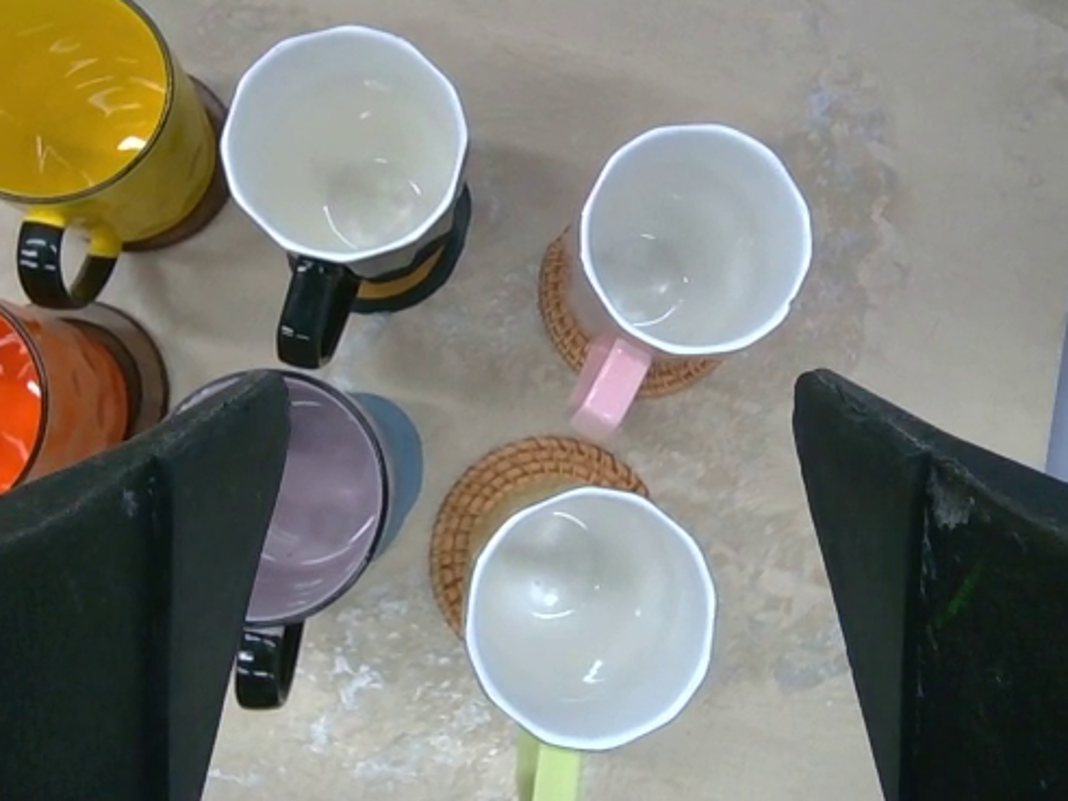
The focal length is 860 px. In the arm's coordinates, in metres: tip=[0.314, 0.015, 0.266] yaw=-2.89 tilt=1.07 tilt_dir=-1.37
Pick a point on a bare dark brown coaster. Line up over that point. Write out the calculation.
Bare dark brown coaster: at (211, 209)
Going straight down, the gripper lands at: (490, 423)
Gap right in the picture: about -0.131 m
Gap up in the picture: about 0.098 m
Picture right, in the arm's axes = (cos(yaw), sin(yaw)) = (cos(-2.89), sin(-2.89)) = (-0.969, -0.249)
Picture up, in the arm's axes = (-sin(yaw), cos(yaw)) = (0.249, -0.969)
Move = gap right * picture right + gap up * picture up = -0.131 * (-0.969, -0.249) + 0.098 * (0.249, -0.969) = (0.151, -0.062) m
Target = tip + move = (0.314, 0.015) + (0.151, -0.062) = (0.465, -0.047) m
Distance to move = sqrt(0.151^2 + (-0.062)^2) = 0.163 m
Lined up before moving (within 0.02 m)? 0.163 >= 0.02, so no
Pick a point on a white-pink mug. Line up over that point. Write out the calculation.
White-pink mug: at (693, 239)
Going straight down, the gripper lands at: (490, 423)
Gap right in the picture: about 0.087 m
Gap up in the picture: about 0.080 m
Picture right, in the arm's axes = (cos(yaw), sin(yaw)) = (cos(-2.89), sin(-2.89)) = (-0.969, -0.249)
Picture up, in the arm's axes = (-sin(yaw), cos(yaw)) = (0.249, -0.969)
Move = gap right * picture right + gap up * picture up = 0.087 * (-0.969, -0.249) + 0.080 * (0.249, -0.969) = (-0.064, -0.099) m
Target = tip + move = (0.314, 0.015) + (-0.064, -0.099) = (0.250, -0.084) m
Distance to move = sqrt((-0.064)^2 + (-0.099)^2) = 0.118 m
Lined up before moving (within 0.02 m)? 0.118 >= 0.02, so no
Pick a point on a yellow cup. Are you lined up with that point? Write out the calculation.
Yellow cup: at (57, 100)
Going straight down, the gripper lands at: (490, 423)
Gap right in the picture: about -0.194 m
Gap up in the picture: about 0.140 m
Picture right, in the arm's axes = (cos(yaw), sin(yaw)) = (cos(-2.89), sin(-2.89)) = (-0.969, -0.249)
Picture up, in the arm's axes = (-sin(yaw), cos(yaw)) = (0.249, -0.969)
Move = gap right * picture right + gap up * picture up = -0.194 * (-0.969, -0.249) + 0.140 * (0.249, -0.969) = (0.223, -0.087) m
Target = tip + move = (0.314, 0.015) + (0.223, -0.087) = (0.537, -0.072) m
Distance to move = sqrt(0.223^2 + (-0.087)^2) = 0.239 m
Lined up (within 0.02 m)? 0.239 >= 0.02, so no
